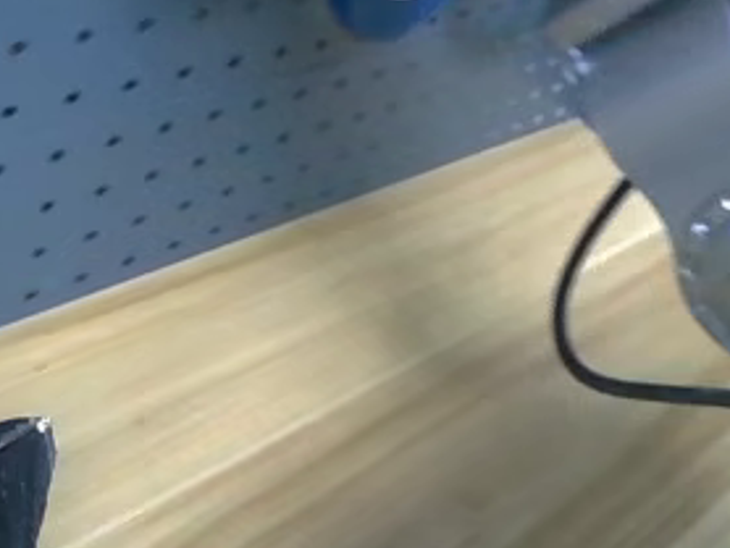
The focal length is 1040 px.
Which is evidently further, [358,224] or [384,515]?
[358,224]

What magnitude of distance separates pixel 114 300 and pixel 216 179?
0.221 feet

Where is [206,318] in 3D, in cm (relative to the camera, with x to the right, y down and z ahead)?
(-6.9, 2.0, 44.3)

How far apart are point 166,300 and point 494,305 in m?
0.167

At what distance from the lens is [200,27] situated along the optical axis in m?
0.368

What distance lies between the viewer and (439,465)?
430mm

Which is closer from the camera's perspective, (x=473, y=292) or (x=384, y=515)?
(x=384, y=515)

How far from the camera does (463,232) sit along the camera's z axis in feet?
1.808

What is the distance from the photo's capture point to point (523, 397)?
47.7 cm

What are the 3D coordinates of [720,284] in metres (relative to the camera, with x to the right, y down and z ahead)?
(0.089, 0.003, 0.263)

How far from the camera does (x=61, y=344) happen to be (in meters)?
0.405

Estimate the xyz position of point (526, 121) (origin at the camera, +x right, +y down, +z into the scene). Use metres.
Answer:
(0.095, -0.090, 0.626)

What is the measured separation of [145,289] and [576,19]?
0.252m

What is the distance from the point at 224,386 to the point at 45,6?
0.560ft

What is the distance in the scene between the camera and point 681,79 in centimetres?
24.4

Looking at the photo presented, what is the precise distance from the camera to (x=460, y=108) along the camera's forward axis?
55.2 cm

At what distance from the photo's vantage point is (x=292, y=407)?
0.424 m

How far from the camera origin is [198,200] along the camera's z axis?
441mm

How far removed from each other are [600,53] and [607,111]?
0.047 feet

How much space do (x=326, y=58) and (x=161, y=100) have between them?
0.276 ft
